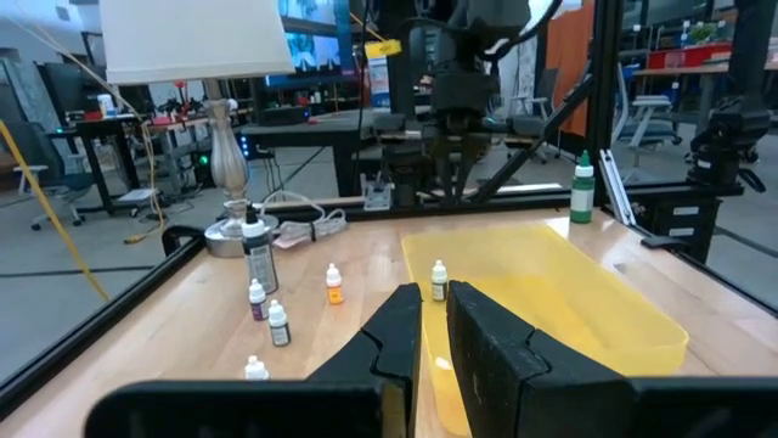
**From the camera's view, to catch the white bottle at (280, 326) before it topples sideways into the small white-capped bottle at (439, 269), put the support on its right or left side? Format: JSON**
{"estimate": "right"}

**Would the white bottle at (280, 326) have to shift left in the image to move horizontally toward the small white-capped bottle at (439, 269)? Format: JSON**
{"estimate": "no"}

